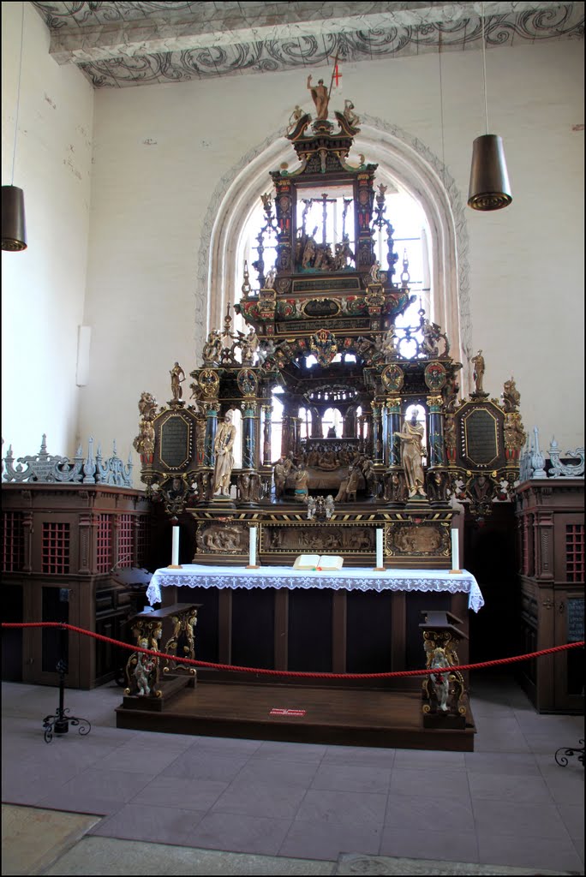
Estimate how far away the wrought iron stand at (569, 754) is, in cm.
537.9
